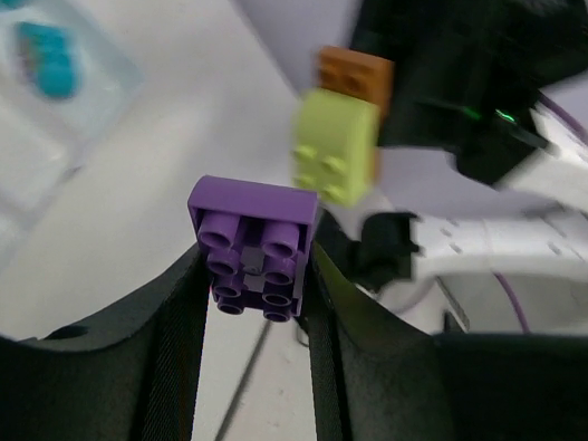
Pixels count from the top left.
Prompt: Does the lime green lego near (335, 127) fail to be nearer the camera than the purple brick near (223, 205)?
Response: Yes.

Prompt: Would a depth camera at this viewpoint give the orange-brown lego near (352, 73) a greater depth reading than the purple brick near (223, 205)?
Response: Yes.

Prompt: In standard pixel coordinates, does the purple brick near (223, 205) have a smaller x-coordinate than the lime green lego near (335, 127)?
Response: Yes.

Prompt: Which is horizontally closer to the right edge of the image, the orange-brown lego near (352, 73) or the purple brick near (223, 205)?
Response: The orange-brown lego.

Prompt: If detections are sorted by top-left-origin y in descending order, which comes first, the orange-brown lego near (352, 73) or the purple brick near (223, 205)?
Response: The purple brick.

